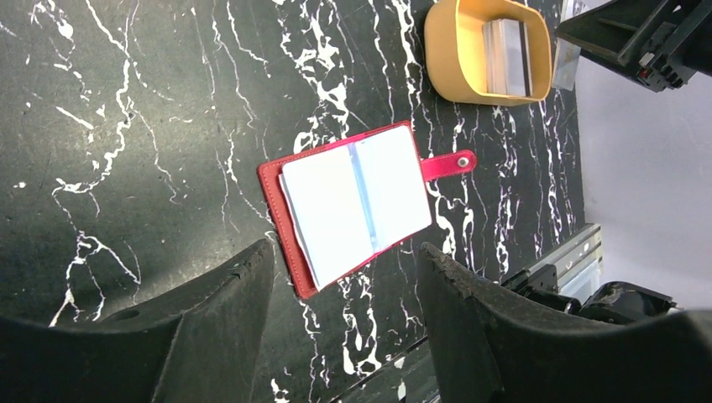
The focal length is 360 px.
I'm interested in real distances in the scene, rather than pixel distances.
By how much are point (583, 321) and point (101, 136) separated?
0.744 ft

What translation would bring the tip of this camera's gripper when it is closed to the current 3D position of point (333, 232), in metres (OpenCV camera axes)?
(-0.010, 0.004, 0.133)

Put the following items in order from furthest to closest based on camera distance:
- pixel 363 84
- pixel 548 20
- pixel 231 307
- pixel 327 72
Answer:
pixel 548 20 > pixel 363 84 > pixel 327 72 > pixel 231 307

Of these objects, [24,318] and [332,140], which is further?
[332,140]

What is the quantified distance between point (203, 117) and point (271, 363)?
177 millimetres

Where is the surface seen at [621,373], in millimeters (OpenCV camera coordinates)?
(32, 20, 42)

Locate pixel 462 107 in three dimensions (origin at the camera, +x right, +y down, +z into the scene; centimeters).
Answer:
(12.3, -10.7, 39.6)

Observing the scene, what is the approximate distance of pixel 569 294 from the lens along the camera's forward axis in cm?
58.4

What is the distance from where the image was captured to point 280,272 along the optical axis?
263 millimetres

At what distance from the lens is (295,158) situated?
10.48 inches

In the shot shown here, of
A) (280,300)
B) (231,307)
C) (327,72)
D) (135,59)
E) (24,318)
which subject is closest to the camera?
(231,307)

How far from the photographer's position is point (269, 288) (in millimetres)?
145

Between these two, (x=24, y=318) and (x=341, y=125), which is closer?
(x=24, y=318)

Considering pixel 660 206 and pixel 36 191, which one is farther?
pixel 660 206

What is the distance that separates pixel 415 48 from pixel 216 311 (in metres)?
0.329

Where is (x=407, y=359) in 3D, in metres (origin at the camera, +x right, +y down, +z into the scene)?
(0.057, 0.151, 0.354)

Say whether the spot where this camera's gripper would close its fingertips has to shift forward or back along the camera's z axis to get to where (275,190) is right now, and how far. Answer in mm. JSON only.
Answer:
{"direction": "forward", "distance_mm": 107}

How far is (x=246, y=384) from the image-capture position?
111 millimetres

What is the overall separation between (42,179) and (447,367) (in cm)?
20.6

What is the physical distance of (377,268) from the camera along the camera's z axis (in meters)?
0.322

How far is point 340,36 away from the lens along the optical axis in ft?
0.960

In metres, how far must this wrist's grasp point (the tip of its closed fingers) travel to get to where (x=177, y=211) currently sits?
0.124

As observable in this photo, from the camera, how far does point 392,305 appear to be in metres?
0.335

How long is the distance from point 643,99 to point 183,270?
0.670 m

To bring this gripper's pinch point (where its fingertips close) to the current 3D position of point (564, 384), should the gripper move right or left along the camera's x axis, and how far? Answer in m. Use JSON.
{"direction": "right", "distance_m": 0.034}

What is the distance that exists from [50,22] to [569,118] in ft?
2.096

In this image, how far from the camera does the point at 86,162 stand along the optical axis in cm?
19.1
